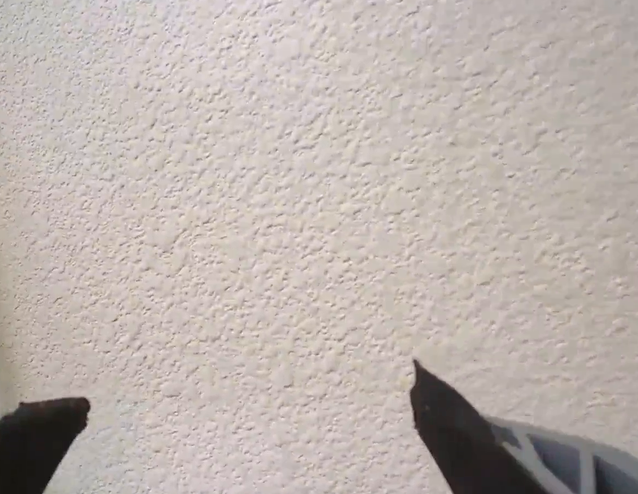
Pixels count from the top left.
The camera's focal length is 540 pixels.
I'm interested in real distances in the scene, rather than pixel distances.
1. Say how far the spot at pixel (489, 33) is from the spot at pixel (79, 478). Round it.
28 cm.
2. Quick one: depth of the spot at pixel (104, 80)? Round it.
24 cm.
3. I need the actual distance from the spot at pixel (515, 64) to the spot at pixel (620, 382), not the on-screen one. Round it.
12 cm.
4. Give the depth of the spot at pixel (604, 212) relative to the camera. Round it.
19 cm.
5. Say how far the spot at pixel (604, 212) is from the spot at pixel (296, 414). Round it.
14 cm.
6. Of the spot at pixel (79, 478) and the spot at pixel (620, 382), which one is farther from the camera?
The spot at pixel (79, 478).
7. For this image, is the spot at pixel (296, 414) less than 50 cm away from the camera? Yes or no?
Yes.
